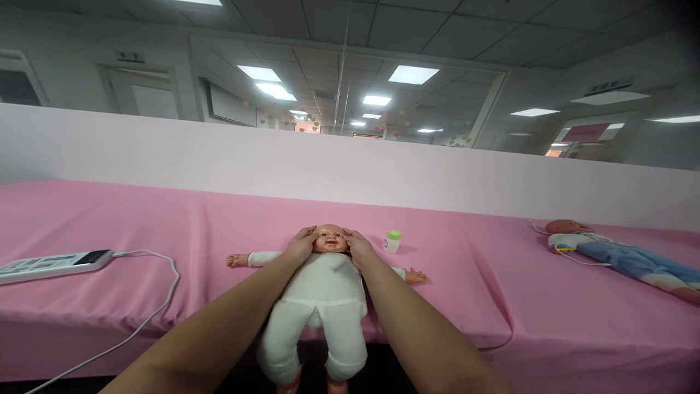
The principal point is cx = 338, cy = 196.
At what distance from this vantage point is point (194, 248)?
19.93 inches

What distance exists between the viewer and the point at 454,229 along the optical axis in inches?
32.13

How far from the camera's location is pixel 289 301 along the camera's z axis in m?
0.314

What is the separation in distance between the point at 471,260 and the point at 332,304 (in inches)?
20.18

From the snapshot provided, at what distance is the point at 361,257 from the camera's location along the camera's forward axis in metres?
0.410

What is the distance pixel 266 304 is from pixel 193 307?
16.1 cm

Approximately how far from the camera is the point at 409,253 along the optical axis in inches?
22.61

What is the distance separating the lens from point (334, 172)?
4.133 feet

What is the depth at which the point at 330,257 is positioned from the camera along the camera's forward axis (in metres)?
0.433

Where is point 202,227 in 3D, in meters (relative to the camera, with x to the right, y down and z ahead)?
(-0.484, 0.146, 0.620)

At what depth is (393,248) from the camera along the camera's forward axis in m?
0.561

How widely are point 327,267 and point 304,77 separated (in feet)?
11.413

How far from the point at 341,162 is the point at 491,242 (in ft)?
3.233

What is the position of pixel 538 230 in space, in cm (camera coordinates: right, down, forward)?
(111.1, 25.0, 97.2)

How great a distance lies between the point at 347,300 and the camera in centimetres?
31.5

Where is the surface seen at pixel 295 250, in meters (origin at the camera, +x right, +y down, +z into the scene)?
(-0.097, 0.162, 0.397)

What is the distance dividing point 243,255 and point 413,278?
0.442 m
